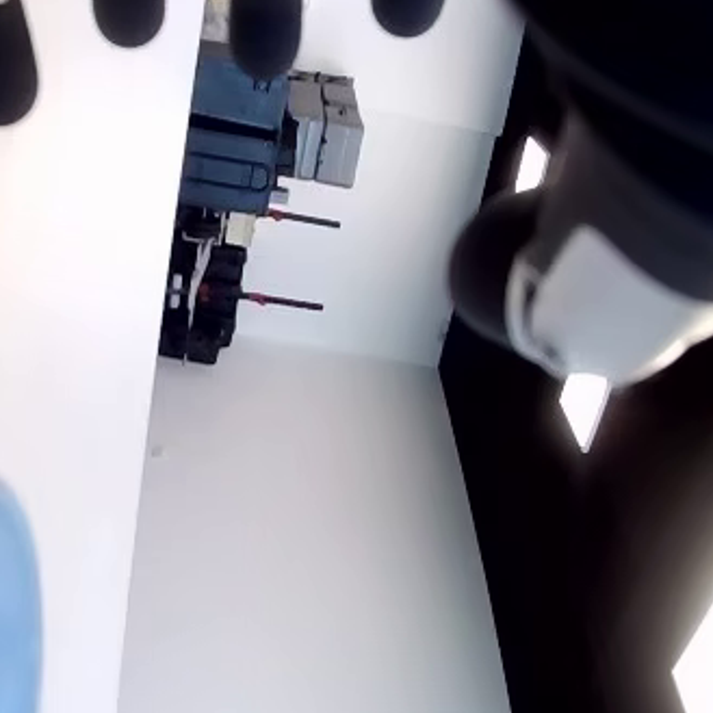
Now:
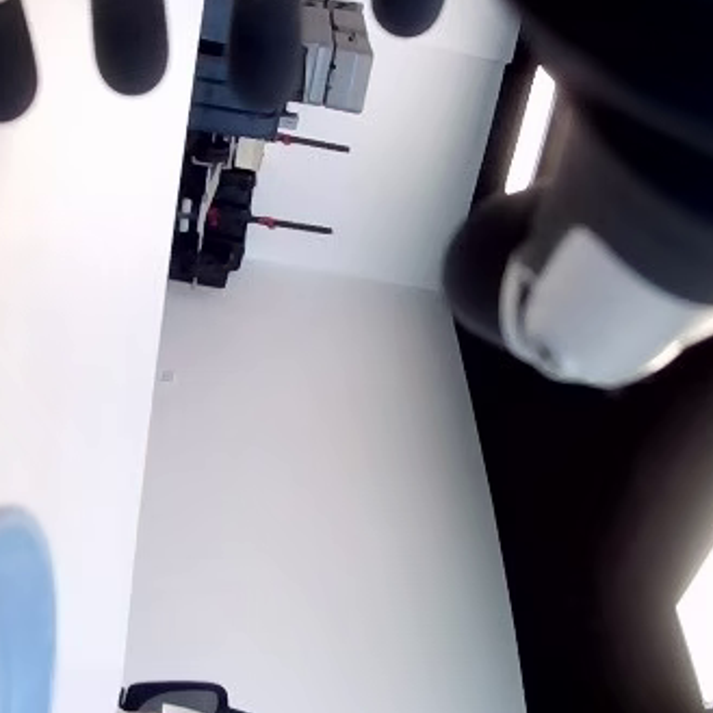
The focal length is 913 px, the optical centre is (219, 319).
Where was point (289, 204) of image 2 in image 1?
[280, 281]
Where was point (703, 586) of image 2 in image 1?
[699, 649]
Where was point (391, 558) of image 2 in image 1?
[384, 631]
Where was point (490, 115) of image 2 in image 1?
[480, 188]
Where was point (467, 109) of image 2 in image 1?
[456, 182]
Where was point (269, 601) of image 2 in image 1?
[262, 675]
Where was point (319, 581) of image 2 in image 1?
[312, 656]
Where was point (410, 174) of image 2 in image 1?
[401, 248]
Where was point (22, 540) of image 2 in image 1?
out of view
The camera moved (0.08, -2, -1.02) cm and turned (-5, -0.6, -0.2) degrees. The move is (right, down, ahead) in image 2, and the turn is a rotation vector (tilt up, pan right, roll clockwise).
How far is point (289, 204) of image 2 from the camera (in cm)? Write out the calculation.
Match in image 1: (280, 281)
Lens distortion: small
With the camera's turn undone = (280, 281) rotated by (5, 0.6, 0.2) degrees = (290, 201)
Shift in y = 201 - 204 = -3 px, too small to triangulate
Estimated depth ≈ 539.9 cm
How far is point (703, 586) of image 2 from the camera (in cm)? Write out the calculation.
Match in image 1: (699, 649)
Lens distortion: too large to triangulate
Estimated depth ≈ 252.3 cm
